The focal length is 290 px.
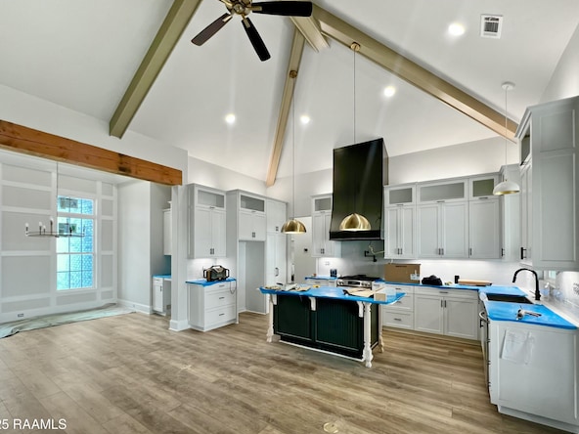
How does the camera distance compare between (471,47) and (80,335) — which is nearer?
(471,47)

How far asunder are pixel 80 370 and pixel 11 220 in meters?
4.62

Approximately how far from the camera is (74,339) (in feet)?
16.1

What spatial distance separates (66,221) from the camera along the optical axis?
711 cm

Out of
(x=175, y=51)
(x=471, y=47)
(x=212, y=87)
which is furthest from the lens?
(x=212, y=87)

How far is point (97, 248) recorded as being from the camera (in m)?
7.56

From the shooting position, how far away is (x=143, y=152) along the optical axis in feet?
16.5

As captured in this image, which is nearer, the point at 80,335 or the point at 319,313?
the point at 319,313

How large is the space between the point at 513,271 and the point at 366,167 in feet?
10.1

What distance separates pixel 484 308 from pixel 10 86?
21.4 ft

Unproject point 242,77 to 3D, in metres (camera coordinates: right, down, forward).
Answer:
(-0.82, -2.40, 4.89)

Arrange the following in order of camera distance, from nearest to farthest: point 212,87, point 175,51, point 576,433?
point 576,433 → point 175,51 → point 212,87

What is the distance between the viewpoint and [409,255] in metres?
5.57

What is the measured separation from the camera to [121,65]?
3878 mm

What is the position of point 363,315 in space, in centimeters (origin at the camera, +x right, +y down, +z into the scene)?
(99, 132, 393)

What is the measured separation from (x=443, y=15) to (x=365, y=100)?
2.25 meters

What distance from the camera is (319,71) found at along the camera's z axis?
16.7ft

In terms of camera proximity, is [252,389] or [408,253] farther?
[408,253]

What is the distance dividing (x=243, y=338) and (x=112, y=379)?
2.03 m

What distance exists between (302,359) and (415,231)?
314 centimetres

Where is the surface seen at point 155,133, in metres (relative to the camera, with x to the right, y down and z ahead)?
(-2.43, -1.51, 5.11)

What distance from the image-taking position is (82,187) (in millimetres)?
7364

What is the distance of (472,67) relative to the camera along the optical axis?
148 inches
